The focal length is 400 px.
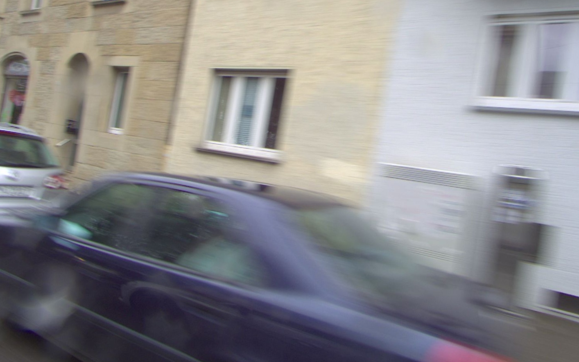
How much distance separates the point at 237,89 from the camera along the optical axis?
804cm

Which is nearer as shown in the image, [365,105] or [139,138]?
[365,105]

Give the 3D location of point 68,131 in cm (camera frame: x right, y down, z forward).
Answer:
(-619, -135, 1123)

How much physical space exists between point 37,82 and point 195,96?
6.30 meters

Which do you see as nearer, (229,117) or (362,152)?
(362,152)

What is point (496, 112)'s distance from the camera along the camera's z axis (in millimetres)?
5557

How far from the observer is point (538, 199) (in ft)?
16.3

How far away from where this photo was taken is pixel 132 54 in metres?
9.48

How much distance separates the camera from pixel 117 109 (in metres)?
10.1

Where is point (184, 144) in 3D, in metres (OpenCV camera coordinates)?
(-2.20, -0.74, 8.43)

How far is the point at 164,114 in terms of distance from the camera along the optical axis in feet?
28.8

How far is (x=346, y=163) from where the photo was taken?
6.59 metres

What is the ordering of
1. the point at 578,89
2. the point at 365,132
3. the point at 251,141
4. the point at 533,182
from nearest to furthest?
the point at 533,182 < the point at 578,89 < the point at 365,132 < the point at 251,141

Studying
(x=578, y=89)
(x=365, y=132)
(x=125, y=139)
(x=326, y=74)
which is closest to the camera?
(x=578, y=89)

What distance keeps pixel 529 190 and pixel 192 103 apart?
6258 mm

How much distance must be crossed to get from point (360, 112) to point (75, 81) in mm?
8651

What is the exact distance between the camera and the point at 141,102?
9.22m

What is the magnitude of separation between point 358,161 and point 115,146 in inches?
241

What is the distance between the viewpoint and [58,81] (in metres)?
11.0

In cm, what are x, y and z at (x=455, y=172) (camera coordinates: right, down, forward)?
(236, -12, 577)

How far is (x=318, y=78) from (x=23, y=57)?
33.6ft

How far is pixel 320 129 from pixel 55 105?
8154mm

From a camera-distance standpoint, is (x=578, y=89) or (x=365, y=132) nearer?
(x=578, y=89)
